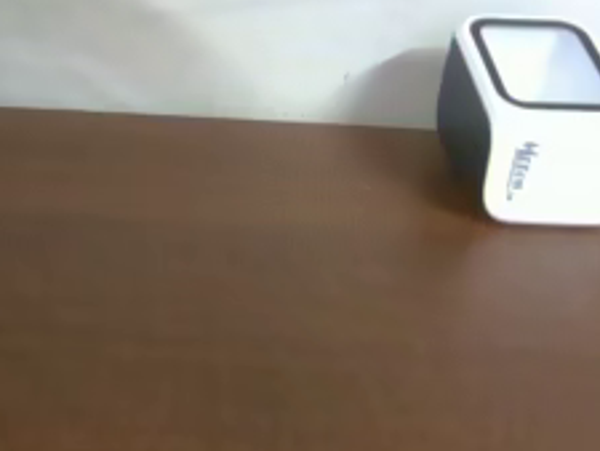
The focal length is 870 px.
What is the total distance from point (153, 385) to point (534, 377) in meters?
0.171

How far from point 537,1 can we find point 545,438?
1.160 feet

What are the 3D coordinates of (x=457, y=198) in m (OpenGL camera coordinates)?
(0.092, 0.016, -0.570)

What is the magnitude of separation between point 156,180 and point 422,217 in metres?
0.160

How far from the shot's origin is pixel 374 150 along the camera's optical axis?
24.20 inches

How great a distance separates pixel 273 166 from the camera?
1.880ft

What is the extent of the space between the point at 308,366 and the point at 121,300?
95 mm

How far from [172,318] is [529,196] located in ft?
0.776

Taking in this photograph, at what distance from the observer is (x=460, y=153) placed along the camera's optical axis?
1.899 ft

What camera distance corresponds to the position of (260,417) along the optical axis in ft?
1.189

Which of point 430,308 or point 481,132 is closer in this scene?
point 430,308

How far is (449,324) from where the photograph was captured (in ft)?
1.464

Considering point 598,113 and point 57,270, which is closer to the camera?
point 57,270

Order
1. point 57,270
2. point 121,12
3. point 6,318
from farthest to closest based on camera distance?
point 121,12 > point 57,270 > point 6,318

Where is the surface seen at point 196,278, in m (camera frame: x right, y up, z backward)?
(-0.054, -0.027, -0.445)

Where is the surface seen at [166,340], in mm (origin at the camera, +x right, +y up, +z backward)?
(-61, -53, -396)

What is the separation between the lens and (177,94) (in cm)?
63.1

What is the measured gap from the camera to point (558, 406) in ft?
1.328

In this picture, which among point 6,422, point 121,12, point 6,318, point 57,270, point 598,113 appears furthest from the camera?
point 121,12

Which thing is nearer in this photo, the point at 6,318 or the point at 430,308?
the point at 6,318

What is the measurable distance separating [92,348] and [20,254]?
8.8 centimetres

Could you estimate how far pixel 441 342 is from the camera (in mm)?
432

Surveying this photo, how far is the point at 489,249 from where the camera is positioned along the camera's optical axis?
517 mm
